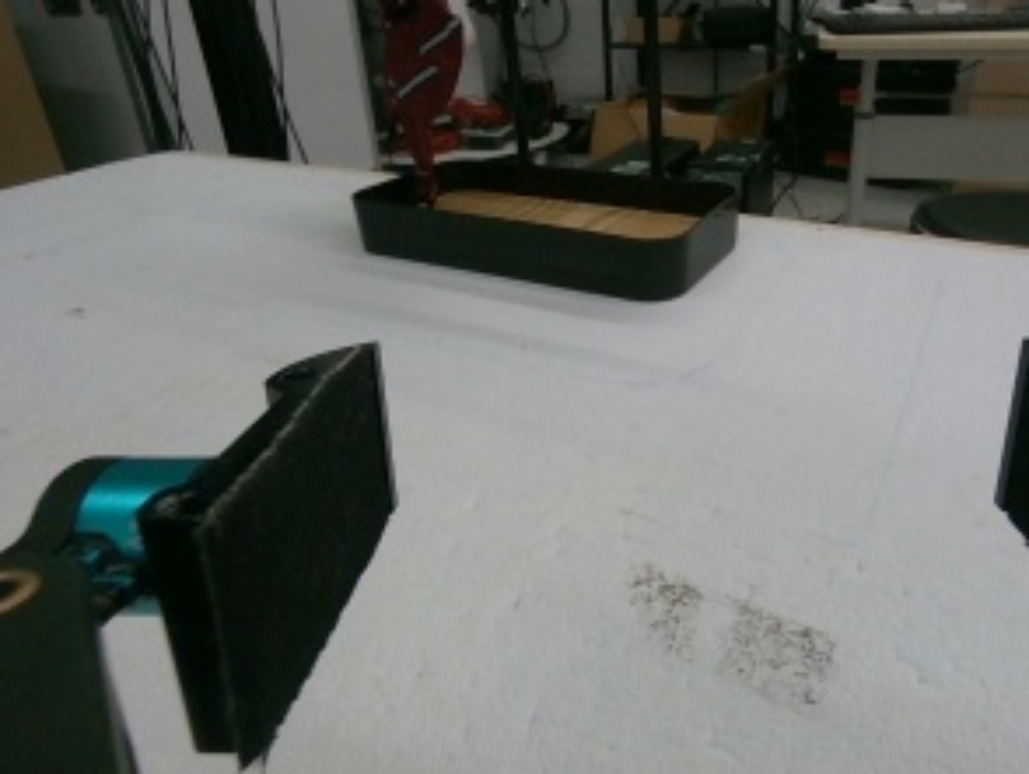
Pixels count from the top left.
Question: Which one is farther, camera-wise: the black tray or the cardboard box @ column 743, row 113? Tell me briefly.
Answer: Probably the cardboard box.

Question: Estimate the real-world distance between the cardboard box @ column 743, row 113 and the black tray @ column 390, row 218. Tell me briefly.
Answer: About 246.8 centimeters apart.

